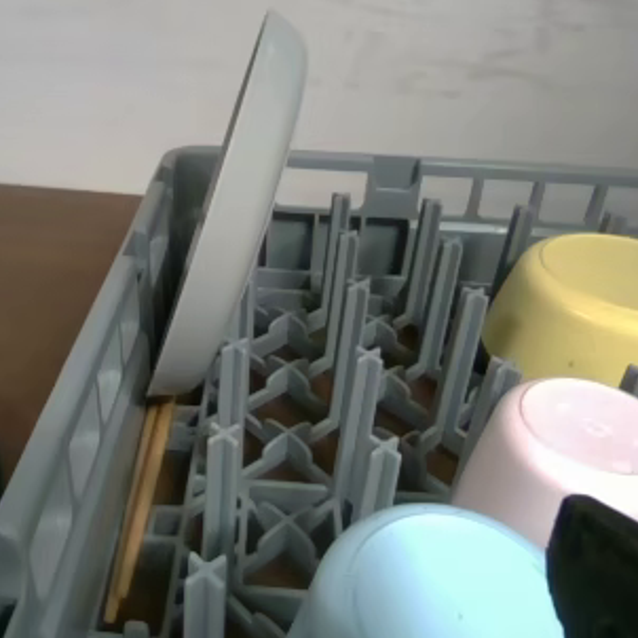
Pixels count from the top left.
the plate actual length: 16 centimeters.
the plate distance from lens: 25 centimeters.
